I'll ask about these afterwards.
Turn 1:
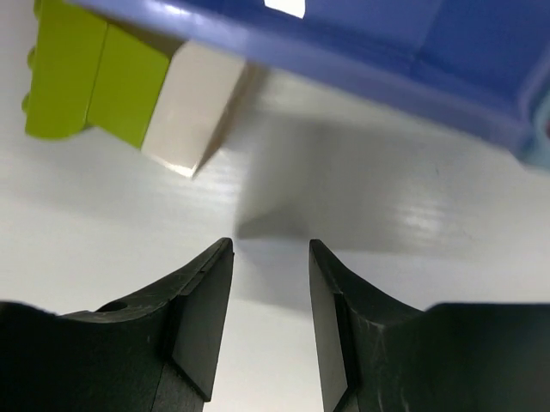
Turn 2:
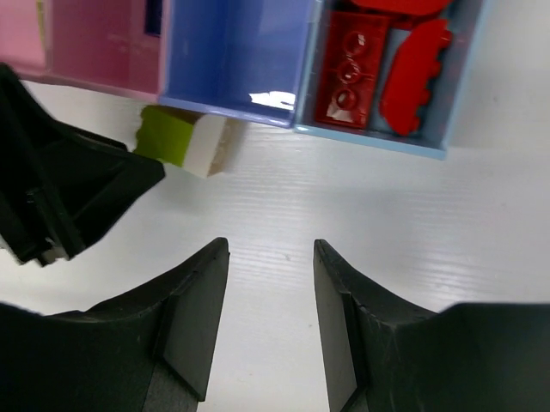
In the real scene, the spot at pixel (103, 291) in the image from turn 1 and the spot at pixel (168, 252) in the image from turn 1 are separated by 0.05m, point to point.
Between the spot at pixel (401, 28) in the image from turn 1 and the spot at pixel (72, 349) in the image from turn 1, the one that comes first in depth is the spot at pixel (72, 349) in the image from turn 1.
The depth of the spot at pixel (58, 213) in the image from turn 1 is 0.16m.
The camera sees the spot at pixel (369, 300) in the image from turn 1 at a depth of 0.08m.
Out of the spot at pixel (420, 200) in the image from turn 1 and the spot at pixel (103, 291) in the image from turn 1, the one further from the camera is the spot at pixel (103, 291) in the image from turn 1.
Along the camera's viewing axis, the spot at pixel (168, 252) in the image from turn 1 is 0.17m out.
